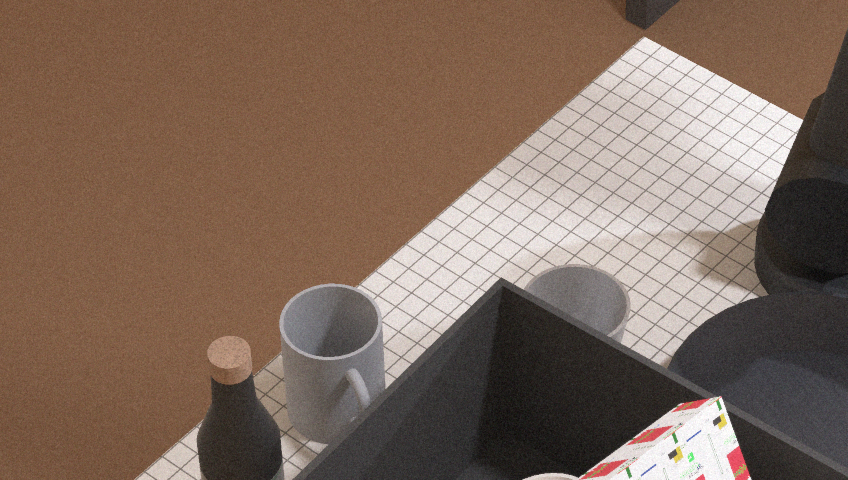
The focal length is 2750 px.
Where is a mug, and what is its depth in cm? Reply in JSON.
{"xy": [330, 380], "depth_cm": 208.2}
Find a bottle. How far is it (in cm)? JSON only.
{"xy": [237, 420], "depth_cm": 192.6}
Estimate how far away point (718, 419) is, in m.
1.885
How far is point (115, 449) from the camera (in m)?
3.227
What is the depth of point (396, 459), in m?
2.004
